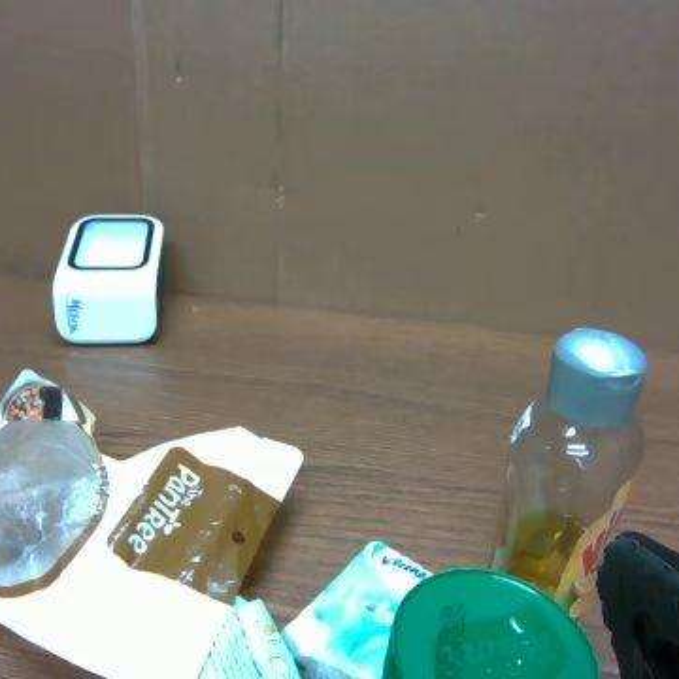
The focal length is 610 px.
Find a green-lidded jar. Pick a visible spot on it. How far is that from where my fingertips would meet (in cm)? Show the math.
Where the fingertips would meet: at (308, 561), depth ≈ 9.5 cm
Green-lidded jar: at (489, 625), depth ≈ 20.2 cm
Ahead = object depth − fingertip depth = 20.2 − 9.5 = 10.7 cm
Right of the fingertips ≈ 6.0 cm
Down from the fingertips ≈ 6.1 cm
Straight-line distance = √(ahead² + right² + down²) = √(10.7² + 6.0² + 6.1²) = 13.7 cm
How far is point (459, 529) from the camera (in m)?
0.357
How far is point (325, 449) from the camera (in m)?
0.424
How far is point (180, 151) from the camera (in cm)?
61.3
